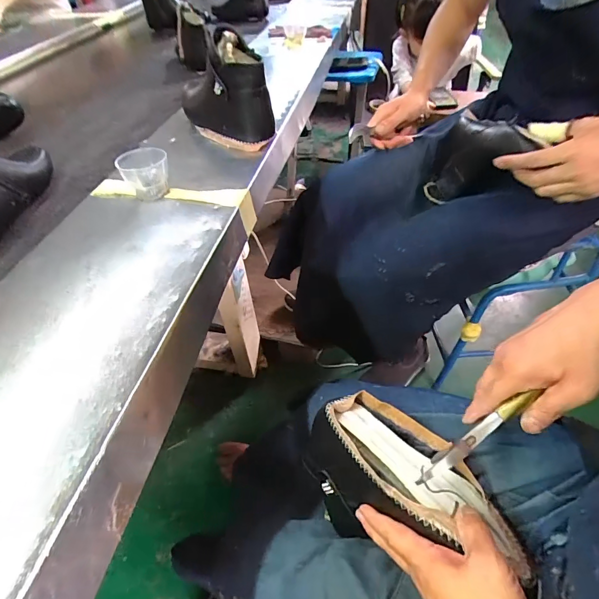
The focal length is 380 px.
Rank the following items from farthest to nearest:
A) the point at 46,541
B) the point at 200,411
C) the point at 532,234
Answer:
the point at 200,411 > the point at 532,234 > the point at 46,541

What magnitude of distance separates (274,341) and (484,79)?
4.021ft

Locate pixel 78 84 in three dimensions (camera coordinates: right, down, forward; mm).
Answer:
(-626, -609, 1070)

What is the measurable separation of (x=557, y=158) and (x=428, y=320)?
13.01 inches

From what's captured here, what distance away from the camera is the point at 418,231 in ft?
2.111

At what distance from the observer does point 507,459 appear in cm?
39.0

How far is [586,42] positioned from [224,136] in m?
0.519

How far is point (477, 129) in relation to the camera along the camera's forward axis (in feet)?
2.001

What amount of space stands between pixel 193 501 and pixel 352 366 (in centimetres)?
51.6

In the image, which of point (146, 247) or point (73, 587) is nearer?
point (73, 587)

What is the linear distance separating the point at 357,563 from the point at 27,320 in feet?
1.350

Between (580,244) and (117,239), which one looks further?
(580,244)

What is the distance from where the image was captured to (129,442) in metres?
0.322

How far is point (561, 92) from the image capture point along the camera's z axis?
1.844ft

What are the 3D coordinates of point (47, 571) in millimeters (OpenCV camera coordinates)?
(-160, 172, 239)

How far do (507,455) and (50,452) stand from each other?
0.421m

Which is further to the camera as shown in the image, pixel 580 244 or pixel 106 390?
pixel 580 244

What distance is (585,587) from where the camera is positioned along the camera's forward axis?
0.846ft

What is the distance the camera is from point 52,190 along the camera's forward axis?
2.066ft

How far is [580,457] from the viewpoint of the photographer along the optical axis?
0.368 meters

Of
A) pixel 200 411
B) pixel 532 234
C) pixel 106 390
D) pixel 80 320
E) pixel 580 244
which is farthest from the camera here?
pixel 200 411

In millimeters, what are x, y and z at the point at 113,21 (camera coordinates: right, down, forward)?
(-688, -1027, 1393)

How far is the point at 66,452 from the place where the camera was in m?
0.286
